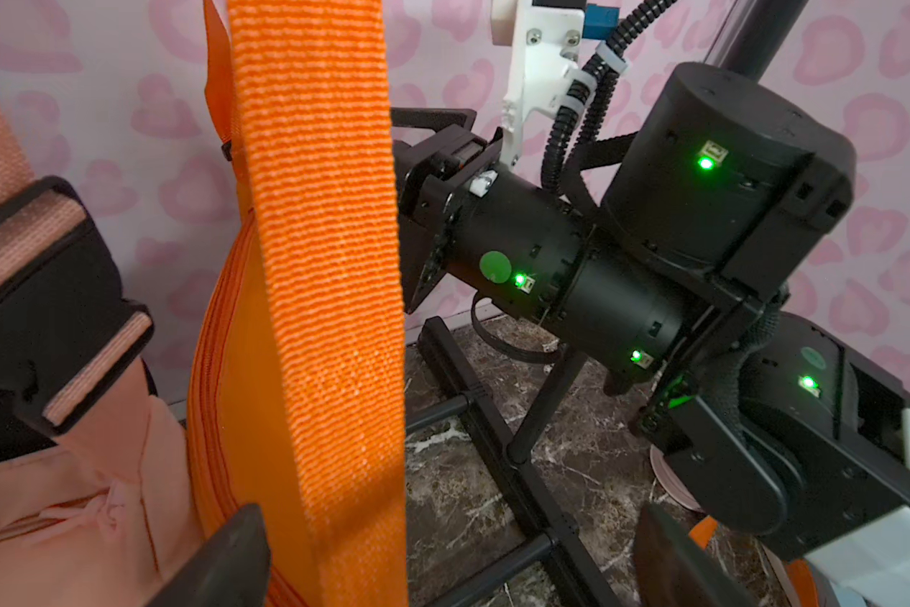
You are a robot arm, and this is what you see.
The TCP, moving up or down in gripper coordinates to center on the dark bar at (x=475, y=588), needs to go 0.344 m down.
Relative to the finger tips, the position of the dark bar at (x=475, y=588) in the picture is lower.
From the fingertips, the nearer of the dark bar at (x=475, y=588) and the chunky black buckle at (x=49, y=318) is the chunky black buckle.
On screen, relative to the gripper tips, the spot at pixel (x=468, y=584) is lower.
